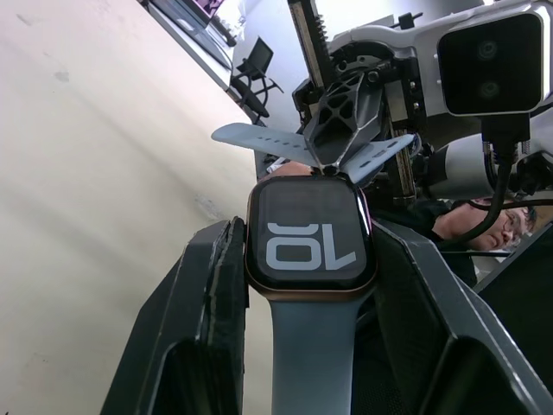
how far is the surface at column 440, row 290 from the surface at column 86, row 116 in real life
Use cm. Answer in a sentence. The real-world distance between the surface at column 86, row 116 and the surface at column 440, row 290 is approximately 20.8 cm.
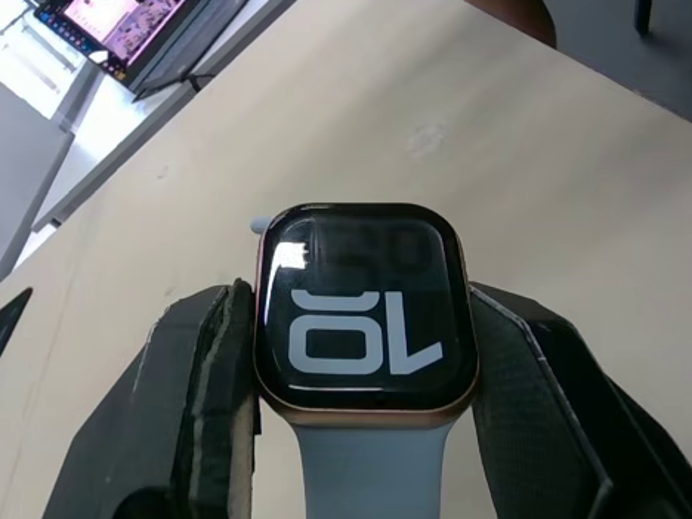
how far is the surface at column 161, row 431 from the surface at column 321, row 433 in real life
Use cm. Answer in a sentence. The real-world distance between the surface at column 321, row 433 and the surface at column 161, row 431 is approximately 3.1 cm.
